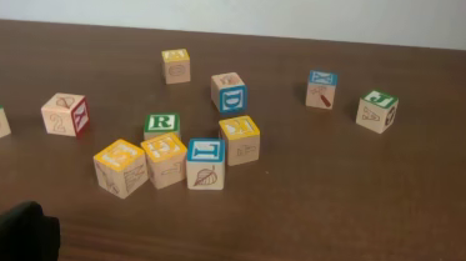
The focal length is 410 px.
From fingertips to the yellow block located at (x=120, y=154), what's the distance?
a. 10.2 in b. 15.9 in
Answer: a.
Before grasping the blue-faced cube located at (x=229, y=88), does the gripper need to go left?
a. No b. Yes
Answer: b.
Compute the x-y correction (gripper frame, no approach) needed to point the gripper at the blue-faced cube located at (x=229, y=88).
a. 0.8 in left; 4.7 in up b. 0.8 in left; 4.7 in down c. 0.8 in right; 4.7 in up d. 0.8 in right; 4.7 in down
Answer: b.
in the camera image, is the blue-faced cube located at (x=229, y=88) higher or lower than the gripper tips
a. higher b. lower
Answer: a.
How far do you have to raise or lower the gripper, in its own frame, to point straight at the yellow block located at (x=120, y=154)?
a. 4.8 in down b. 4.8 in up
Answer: a.
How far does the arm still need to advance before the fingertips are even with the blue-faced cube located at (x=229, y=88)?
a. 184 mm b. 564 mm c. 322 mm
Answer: c.
